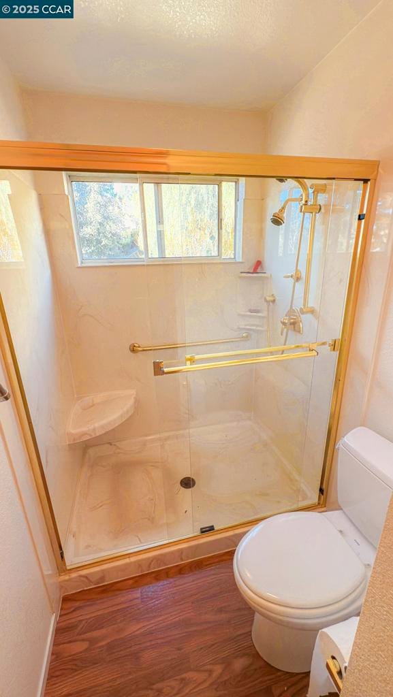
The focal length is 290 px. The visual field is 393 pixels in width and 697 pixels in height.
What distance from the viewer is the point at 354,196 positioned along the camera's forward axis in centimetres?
126

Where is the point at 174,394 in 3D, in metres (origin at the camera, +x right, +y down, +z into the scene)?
(-0.14, 0.29, 1.85)

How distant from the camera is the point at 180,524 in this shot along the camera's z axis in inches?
61.1

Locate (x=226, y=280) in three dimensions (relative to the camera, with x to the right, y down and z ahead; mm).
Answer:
(203, -458, 1960)

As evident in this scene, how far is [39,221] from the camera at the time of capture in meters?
1.65

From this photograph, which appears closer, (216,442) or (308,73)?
(308,73)

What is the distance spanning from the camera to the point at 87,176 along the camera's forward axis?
1.72 meters

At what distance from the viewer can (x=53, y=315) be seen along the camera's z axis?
1.77 meters

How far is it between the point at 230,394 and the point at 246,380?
6.4 inches

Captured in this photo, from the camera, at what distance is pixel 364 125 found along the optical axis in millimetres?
1188

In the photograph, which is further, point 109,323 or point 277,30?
point 109,323

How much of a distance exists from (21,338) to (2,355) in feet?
0.59

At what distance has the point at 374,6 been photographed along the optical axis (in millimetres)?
1074

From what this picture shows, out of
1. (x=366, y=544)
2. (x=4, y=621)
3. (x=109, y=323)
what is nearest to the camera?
(x=4, y=621)

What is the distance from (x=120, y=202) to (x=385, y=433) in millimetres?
1904

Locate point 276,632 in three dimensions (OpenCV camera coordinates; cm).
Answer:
(28, 101, 103)

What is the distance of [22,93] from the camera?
1543 millimetres

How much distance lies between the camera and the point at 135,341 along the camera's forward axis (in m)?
2.09

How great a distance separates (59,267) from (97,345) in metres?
0.57

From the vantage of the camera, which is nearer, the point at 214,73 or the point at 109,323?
the point at 214,73

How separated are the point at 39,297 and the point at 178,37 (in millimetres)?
1319

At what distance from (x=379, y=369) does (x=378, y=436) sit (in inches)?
11.1

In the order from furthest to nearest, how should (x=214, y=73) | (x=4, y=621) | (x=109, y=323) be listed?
(x=109, y=323), (x=214, y=73), (x=4, y=621)
